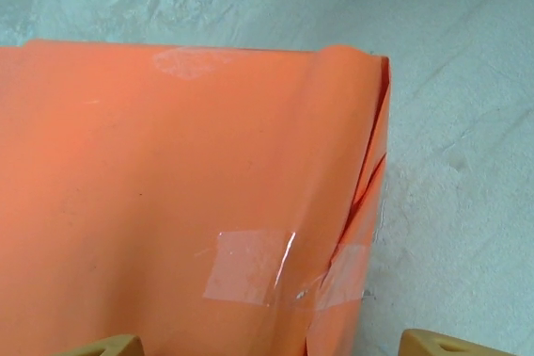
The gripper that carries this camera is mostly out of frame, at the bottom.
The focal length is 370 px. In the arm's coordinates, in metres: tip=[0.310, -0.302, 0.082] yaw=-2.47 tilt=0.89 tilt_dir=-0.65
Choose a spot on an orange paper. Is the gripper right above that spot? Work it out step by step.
Orange paper: pixel (178, 197)
Where the gripper would land: (268, 348)
Error right in the picture: about -0.025 m
Error up in the picture: about 0.041 m
Picture right, in the arm's axes = (cos(yaw), sin(yaw)) = (cos(-2.47), sin(-2.47)) = (-0.783, -0.622)
Picture up, in the arm's axes = (-sin(yaw), cos(yaw)) = (0.622, -0.783)
Move = error right * picture right + error up * picture up = -0.025 * (-0.783, -0.622) + 0.041 * (0.622, -0.783) = (0.045, -0.017) m
Target = tip + move = (0.310, -0.302) + (0.045, -0.017) = (0.355, -0.319) m
Length of the move = sqrt(0.045^2 + (-0.017)^2) = 0.048 m
Lined up (within 0.02 m)? 0.048 >= 0.02, so no
